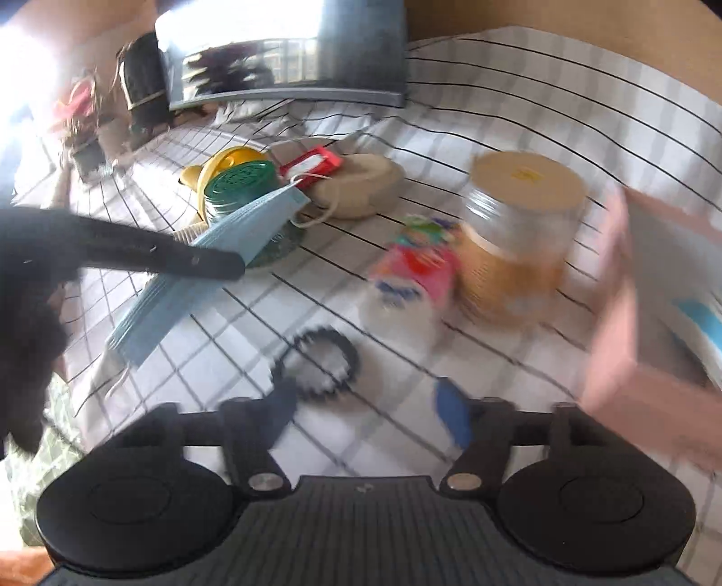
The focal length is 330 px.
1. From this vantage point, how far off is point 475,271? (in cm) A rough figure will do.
approx. 20 cm
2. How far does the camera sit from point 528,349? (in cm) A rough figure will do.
approx. 20 cm
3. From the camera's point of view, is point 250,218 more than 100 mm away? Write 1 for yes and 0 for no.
1
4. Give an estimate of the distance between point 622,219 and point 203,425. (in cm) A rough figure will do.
approx. 27 cm
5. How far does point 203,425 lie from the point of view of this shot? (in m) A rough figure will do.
approx. 0.07 m
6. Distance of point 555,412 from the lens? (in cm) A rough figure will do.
approx. 8 cm
